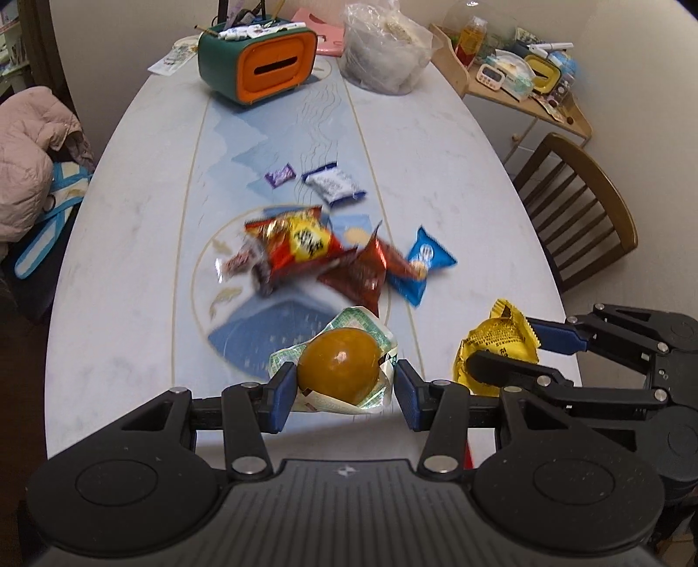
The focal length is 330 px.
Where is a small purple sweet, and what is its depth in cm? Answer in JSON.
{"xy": [280, 175], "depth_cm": 46.2}
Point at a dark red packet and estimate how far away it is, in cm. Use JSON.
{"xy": [366, 269], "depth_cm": 36.9}
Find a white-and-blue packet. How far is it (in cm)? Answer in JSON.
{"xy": [333, 182], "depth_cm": 46.5}
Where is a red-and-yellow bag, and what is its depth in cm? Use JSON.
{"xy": [297, 244], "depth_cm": 35.3}
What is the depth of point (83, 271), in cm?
34.0
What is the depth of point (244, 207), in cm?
43.5
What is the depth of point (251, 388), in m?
0.104
